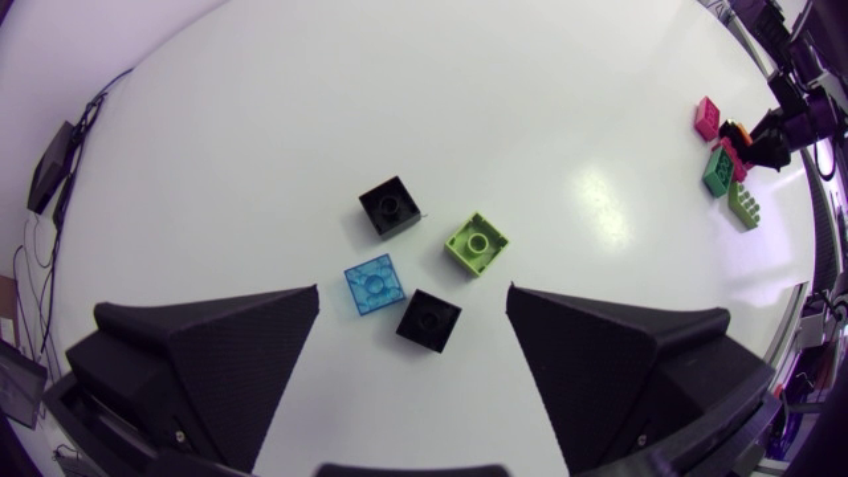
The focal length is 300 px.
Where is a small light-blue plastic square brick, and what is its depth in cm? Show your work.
Pixel: (375, 284)
Edge pixels: (351, 294), (397, 275)
Size in pixels = √((397 - 351)² + (294 - 275)²) = 50 px
True size ≈ 3.2 cm
Distance = focal length · true size / size in pixels = 300 · 3.2 / 50 = 19.2 cm
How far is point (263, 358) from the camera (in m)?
0.069
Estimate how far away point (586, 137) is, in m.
0.234
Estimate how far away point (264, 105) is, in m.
0.267
